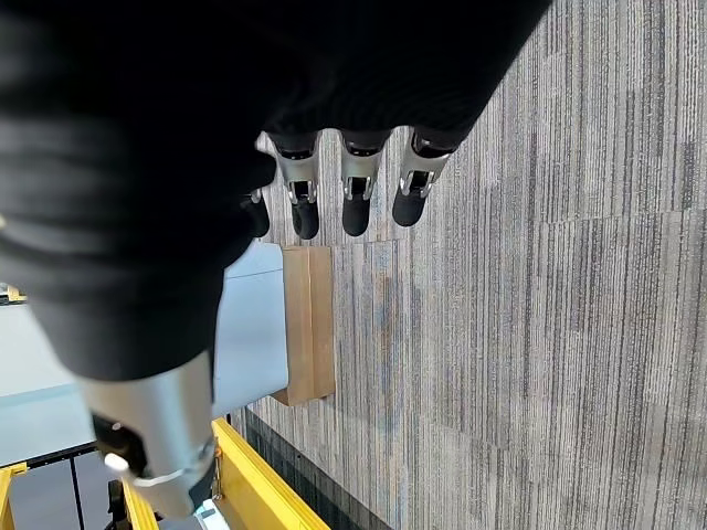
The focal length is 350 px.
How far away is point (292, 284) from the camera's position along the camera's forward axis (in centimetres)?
86.2

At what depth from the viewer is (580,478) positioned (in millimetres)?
539

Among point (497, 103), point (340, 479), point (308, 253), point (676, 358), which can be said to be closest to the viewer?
point (676, 358)

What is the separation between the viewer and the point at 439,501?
0.776 m

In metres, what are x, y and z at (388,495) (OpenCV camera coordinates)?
(0.133, 0.554, 0.908)

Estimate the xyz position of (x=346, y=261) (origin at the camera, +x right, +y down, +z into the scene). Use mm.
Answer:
(24, -52, 876)

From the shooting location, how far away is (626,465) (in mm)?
488

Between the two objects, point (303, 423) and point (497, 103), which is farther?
point (303, 423)

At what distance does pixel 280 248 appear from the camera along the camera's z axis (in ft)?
2.717

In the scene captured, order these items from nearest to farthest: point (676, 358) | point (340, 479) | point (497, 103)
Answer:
point (676, 358) < point (497, 103) < point (340, 479)

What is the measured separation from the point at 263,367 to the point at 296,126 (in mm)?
822

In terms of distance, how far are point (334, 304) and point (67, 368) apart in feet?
2.926

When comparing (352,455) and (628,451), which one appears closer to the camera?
(628,451)

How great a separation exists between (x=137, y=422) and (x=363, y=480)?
1063 mm

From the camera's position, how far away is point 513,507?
63.7 centimetres

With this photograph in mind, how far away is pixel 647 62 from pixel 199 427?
0.591 meters

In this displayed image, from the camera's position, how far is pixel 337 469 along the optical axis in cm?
107.4

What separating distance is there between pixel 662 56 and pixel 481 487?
28.70 inches

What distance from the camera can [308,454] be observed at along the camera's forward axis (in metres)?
1.195

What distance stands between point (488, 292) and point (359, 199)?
0.502 metres

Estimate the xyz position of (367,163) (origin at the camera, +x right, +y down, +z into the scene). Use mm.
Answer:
(13, -49, 144)

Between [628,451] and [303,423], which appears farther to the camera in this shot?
[303,423]

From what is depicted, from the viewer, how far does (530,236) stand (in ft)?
1.752
